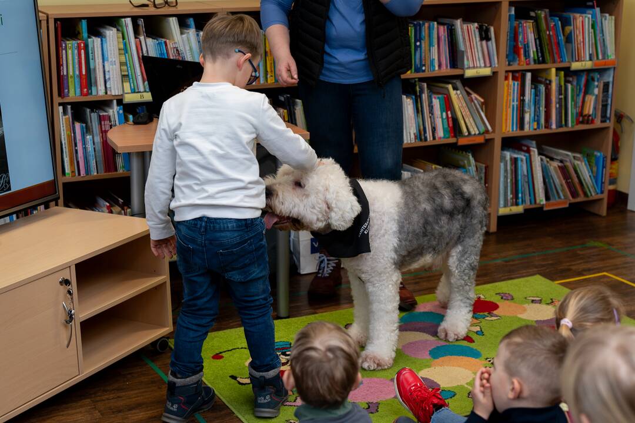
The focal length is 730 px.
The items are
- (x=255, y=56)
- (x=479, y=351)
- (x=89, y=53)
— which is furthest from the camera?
(x=89, y=53)

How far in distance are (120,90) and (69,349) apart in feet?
4.51

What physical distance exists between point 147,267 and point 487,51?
2318 mm

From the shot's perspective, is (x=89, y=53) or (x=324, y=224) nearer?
(x=324, y=224)

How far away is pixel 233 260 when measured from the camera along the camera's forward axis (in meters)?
2.18

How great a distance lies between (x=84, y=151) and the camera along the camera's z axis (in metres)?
3.35

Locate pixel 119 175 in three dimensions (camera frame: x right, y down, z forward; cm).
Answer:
(-92, -16, 341)

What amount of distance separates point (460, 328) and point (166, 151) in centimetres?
136

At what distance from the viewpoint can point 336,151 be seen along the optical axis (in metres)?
2.98

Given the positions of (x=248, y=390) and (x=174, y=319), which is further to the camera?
(x=174, y=319)

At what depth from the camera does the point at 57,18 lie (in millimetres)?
3188

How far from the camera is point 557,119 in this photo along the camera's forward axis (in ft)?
14.4

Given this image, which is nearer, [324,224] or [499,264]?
[324,224]

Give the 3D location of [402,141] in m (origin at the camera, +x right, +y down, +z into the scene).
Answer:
(0.34, -0.28, 2.96)

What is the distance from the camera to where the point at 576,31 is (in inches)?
167

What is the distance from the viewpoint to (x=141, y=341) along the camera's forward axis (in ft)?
8.79

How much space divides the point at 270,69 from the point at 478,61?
121 cm

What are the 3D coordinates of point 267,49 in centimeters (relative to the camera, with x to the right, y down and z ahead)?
(-24, -79, 358)

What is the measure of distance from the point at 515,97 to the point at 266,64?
1518 mm

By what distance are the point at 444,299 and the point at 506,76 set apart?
164 cm

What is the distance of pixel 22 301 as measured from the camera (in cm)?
220

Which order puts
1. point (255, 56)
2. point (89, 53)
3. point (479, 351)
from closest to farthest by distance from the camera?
point (255, 56), point (479, 351), point (89, 53)

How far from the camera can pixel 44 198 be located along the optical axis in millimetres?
2721
